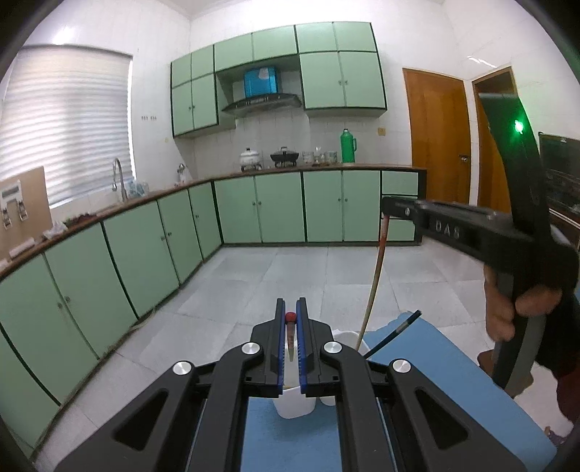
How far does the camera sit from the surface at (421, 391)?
52 millimetres

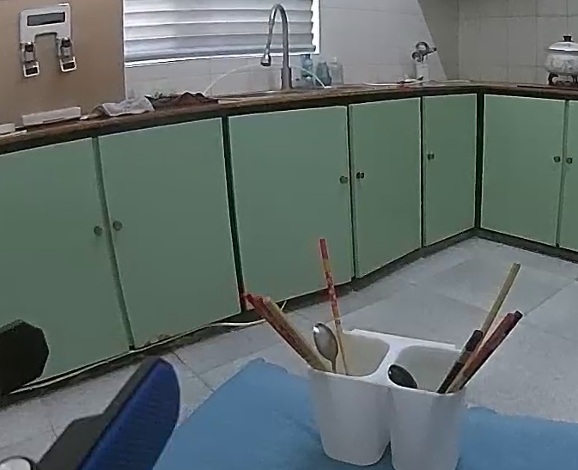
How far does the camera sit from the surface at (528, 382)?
1373 millimetres

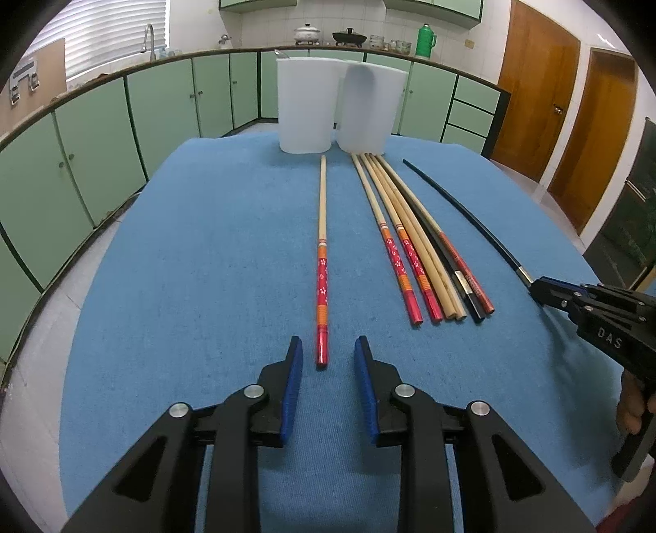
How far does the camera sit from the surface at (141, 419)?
86 millimetres

